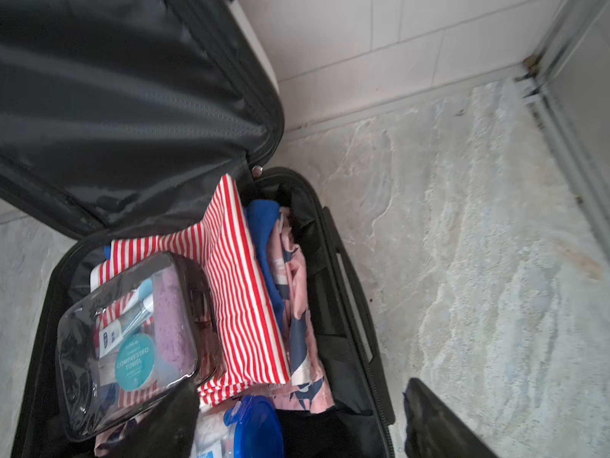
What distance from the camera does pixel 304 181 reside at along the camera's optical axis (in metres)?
0.306

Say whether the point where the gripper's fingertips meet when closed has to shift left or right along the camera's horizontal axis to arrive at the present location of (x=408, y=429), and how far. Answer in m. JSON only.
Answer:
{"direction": "right", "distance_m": 0.040}

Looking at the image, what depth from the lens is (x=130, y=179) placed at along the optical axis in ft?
1.104

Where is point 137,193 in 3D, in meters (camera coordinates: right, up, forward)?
(-0.233, 0.045, 0.350)

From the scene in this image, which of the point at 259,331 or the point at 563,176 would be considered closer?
the point at 259,331

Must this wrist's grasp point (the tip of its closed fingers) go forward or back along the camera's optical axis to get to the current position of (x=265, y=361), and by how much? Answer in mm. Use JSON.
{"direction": "forward", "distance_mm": 139}

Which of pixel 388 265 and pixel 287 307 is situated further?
pixel 388 265

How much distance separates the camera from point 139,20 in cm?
22.6

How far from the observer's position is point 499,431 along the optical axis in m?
0.262

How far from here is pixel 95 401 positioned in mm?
273

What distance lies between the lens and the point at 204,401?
0.276 metres

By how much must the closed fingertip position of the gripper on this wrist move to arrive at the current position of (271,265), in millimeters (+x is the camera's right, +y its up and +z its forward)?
(-32, 19, 176)

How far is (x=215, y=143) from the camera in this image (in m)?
0.308

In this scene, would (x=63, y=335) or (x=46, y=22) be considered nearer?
(x=46, y=22)

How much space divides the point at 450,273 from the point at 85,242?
495 mm

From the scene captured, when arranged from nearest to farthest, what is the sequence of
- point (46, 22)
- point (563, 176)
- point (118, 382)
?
point (46, 22), point (118, 382), point (563, 176)

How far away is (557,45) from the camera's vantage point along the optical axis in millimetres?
386

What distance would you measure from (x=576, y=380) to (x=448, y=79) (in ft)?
1.359

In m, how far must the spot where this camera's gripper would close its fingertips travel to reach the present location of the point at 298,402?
0.219

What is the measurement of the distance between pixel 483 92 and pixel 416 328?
1.137 ft

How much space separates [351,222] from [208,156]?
21.1 centimetres

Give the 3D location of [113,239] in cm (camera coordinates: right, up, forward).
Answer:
(-27.3, -1.4, 35.3)

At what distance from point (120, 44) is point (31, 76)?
100 mm

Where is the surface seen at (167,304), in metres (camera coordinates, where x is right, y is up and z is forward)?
(-0.157, -0.081, 0.283)

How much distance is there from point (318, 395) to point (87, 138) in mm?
372

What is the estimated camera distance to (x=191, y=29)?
23.2 cm

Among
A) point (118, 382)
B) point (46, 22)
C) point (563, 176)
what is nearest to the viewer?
point (46, 22)
